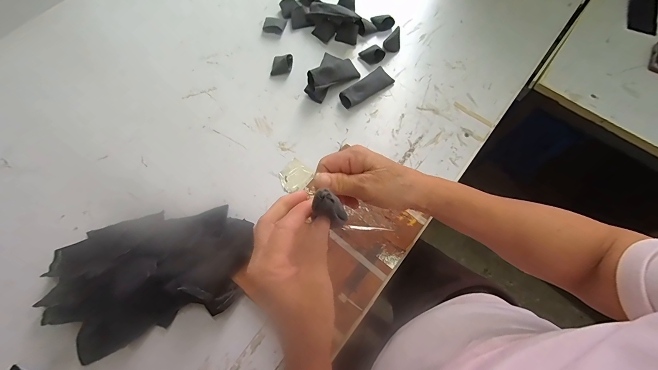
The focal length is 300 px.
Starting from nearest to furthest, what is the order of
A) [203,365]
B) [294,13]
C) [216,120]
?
[203,365], [216,120], [294,13]

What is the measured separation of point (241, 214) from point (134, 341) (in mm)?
218

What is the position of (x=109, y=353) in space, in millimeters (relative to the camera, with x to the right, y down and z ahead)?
(-293, 224, 397)

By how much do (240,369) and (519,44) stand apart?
30.13 inches

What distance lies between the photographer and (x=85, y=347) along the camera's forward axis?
15.33 inches

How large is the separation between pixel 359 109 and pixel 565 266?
0.38m

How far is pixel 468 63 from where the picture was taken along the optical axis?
578 mm

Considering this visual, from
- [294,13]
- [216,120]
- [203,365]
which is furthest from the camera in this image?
[294,13]

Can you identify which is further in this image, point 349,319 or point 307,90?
point 307,90

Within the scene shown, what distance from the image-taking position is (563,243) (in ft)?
0.95

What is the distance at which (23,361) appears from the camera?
0.40 meters

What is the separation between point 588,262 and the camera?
0.28 m

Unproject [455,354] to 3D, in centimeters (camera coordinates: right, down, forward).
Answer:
(13.7, 18.4, 32.3)

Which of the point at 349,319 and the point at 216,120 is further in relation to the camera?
the point at 216,120

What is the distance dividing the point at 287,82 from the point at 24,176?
0.47m

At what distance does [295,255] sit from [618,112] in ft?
2.14

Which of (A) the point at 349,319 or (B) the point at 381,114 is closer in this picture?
(A) the point at 349,319

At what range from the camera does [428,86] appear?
56.1cm

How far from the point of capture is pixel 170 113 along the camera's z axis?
53.3 cm

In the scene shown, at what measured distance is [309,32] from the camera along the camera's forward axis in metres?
0.61

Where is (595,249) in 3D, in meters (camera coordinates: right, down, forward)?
(0.252, 0.061, 0.282)

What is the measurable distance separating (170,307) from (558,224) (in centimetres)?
47.6

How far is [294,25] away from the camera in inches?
24.19
